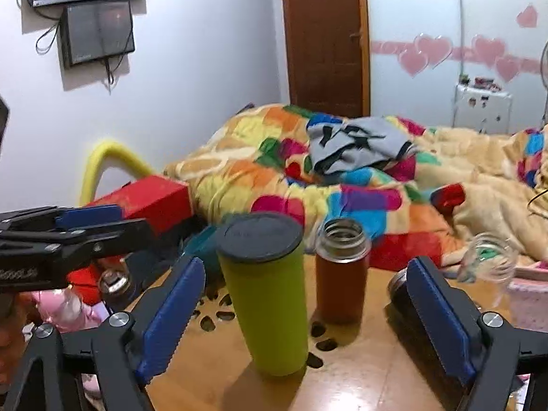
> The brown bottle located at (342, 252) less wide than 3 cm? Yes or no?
no
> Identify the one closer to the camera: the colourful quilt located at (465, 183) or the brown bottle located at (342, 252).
brown bottle
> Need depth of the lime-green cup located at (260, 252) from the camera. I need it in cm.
19.0
